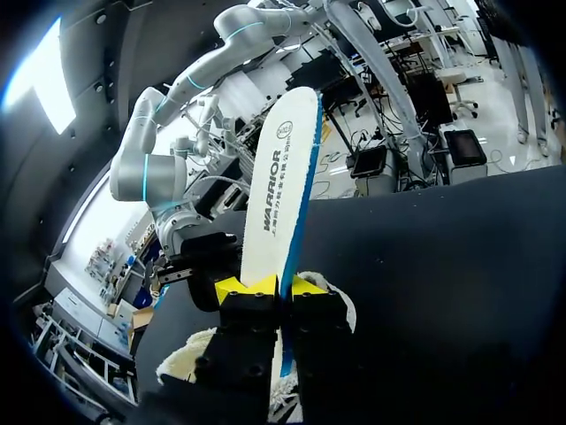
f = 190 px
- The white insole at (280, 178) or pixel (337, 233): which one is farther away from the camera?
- pixel (337, 233)
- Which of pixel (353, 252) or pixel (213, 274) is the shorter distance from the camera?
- pixel (213, 274)
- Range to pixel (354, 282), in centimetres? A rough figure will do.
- 18 cm
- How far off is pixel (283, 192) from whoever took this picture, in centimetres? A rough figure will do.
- 11 cm
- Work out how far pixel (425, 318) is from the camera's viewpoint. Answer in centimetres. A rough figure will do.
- 10 cm
